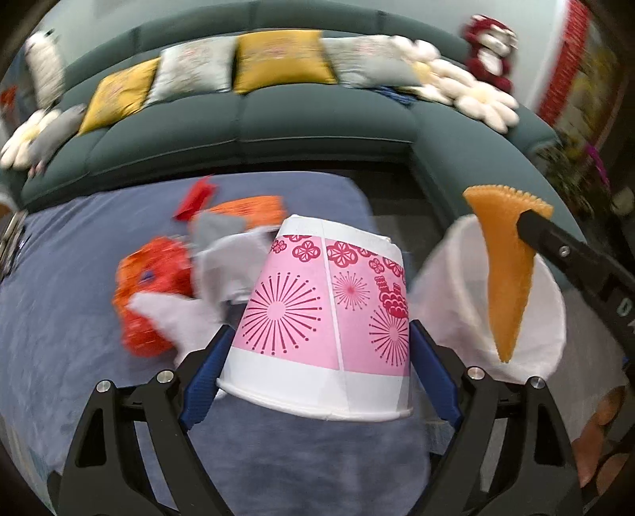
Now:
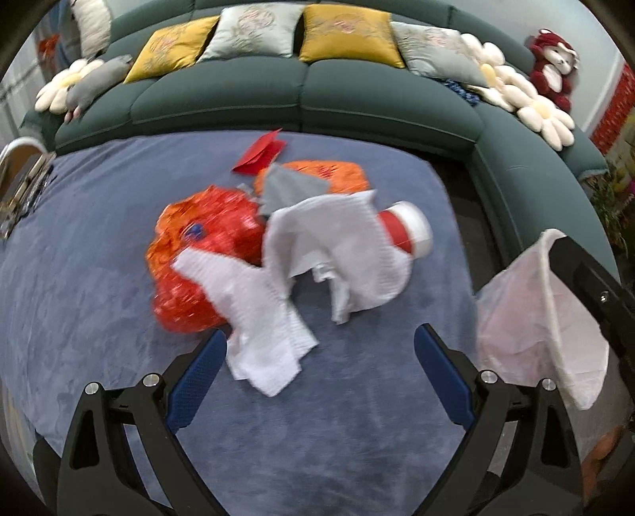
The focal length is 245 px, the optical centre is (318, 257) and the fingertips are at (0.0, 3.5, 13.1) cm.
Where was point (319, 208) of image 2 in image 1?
[228, 247]
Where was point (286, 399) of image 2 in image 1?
[232, 401]
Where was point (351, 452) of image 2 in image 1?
[293, 443]
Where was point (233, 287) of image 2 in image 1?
[174, 317]
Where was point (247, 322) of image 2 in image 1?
[189, 344]
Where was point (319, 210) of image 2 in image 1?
[228, 248]
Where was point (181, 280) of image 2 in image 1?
[138, 316]
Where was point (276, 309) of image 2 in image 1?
[211, 331]
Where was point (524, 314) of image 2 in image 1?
[440, 303]
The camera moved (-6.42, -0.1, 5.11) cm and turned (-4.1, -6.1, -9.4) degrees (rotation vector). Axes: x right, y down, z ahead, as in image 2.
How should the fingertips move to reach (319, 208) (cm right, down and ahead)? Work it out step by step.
In image 1: (228, 247)
Lens distortion: too large to triangulate
Estimated depth ≈ 19.6 cm
Right of the camera = (x - centre x) * depth / focal length = (319 - 318) * 19.6 / 245 = 0.1 cm
Down from the camera = (y - centre y) * depth / focal length = (208 - 257) * 19.6 / 245 = -3.9 cm
Offset = (right, down, depth) - fingertips = (0.1, -3.9, 19.6) - (0.0, 3.5, 13.1) = (0.1, -7.4, 6.5) cm
Would closing now pinch that exact spot? no
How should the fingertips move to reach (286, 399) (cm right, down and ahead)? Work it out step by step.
In image 1: (232, 401)
Lens distortion: too large to triangulate
Estimated depth ≈ 19.1 cm
Right of the camera ≈ -2.8 cm
Down from the camera ≈ 12.7 cm
Offset = (right, down, depth) - fingertips = (-2.8, 12.7, 19.1) - (0.0, 3.5, 13.1) = (-2.8, 9.2, 6.0) cm
Would closing now pinch that exact spot? no
